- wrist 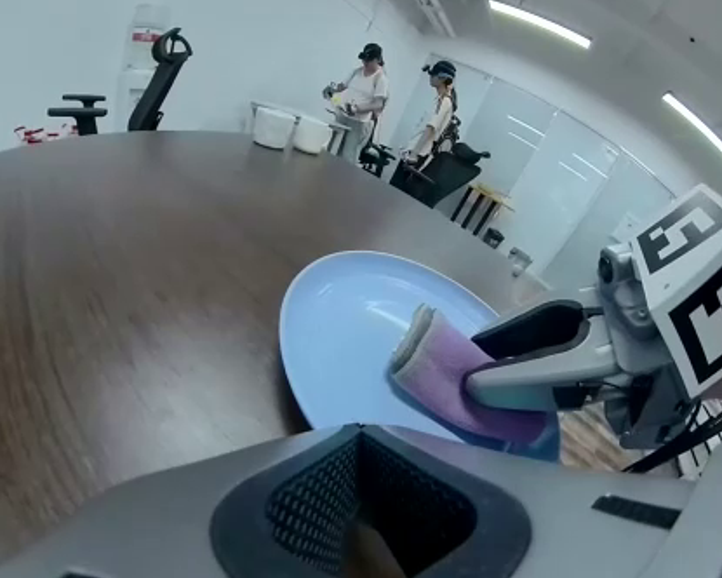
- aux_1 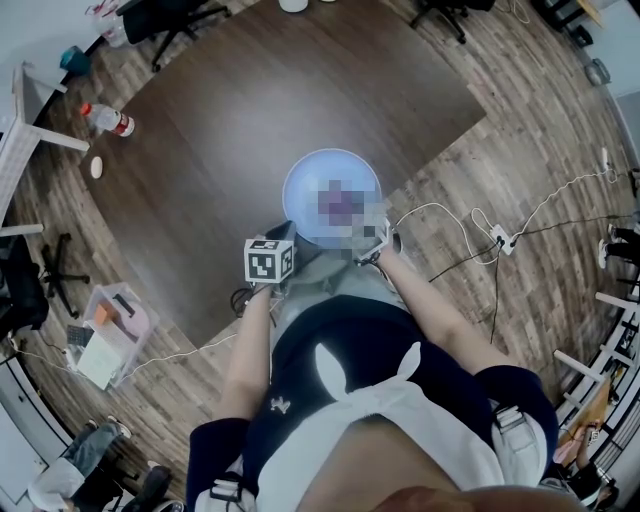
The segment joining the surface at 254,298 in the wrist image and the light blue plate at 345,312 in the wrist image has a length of 3.0 in.
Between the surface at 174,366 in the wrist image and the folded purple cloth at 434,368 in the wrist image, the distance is 6.7 in.
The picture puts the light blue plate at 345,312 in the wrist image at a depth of 8.3 in.
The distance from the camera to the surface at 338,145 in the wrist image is 124.0 in.
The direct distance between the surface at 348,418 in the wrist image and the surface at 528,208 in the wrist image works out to 207.5 in.
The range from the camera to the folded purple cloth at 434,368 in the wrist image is 6.9 in.
